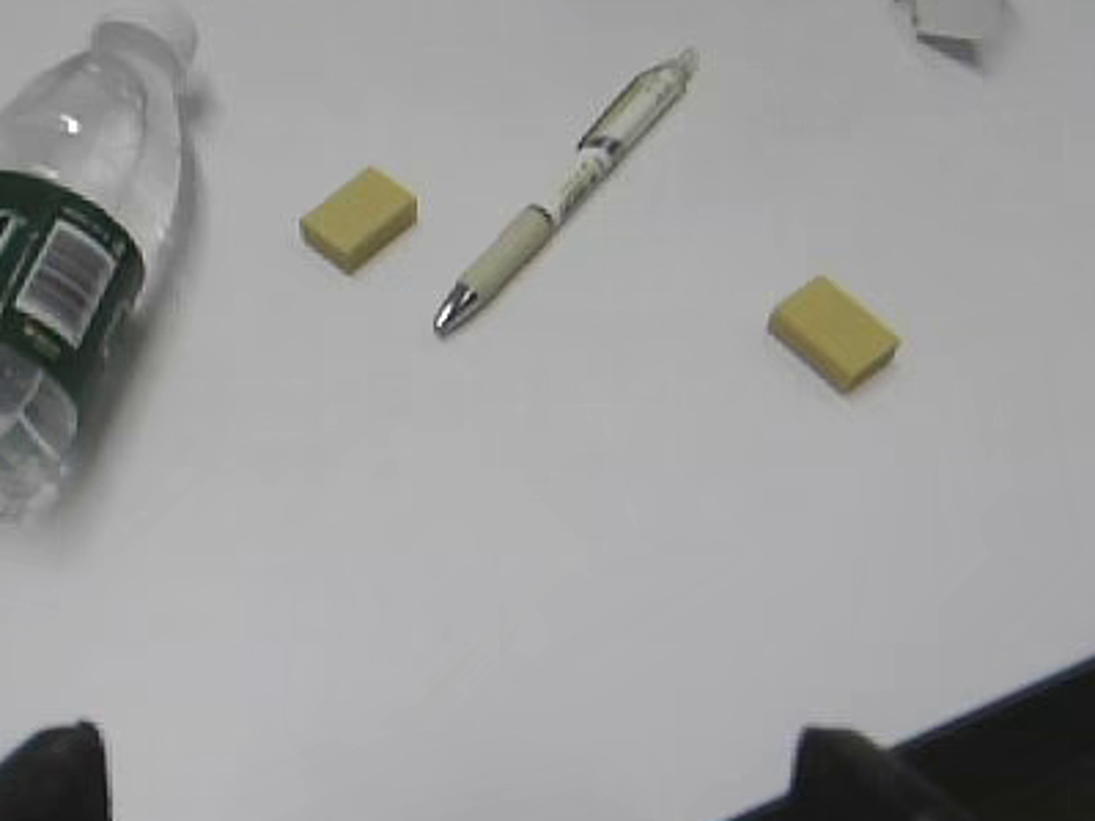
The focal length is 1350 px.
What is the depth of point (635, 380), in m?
0.41
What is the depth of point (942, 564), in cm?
37.7
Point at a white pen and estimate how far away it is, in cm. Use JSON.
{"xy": [640, 105], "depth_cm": 45.9}
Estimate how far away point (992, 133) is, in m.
0.46
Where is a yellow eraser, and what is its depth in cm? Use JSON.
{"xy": [824, 325], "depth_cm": 40.7}
